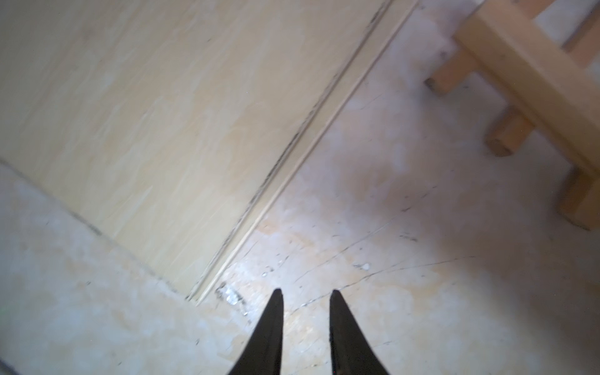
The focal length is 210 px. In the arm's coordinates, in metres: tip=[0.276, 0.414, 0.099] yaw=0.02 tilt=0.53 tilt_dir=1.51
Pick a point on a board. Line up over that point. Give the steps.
Board: pixel (162, 114)
Going straight down, the gripper lands at: (298, 253)
Gap right in the image ≈ -0.114 m
Gap up in the image ≈ 0.108 m
Image right, in the arm's axes = (cos(yaw), sin(yaw)) = (cos(0.02), sin(0.02)) = (1.000, 0.020)
Image up, in the arm's axes = (-sin(yaw), cos(yaw)) = (-0.020, 1.000)
Move = gap right · image right + gap up · image up = -0.114 · (1.000, 0.020) + 0.108 · (-0.020, 1.000) = (-0.116, 0.106) m
Goal = tip + move = (0.276, 0.414) + (-0.116, 0.106) = (0.160, 0.520) m
Distance to move = √((-0.116)² + 0.106²) = 0.157 m
Lined up to begin with (within 0.02 m)? 0.157 ≥ 0.02, so no
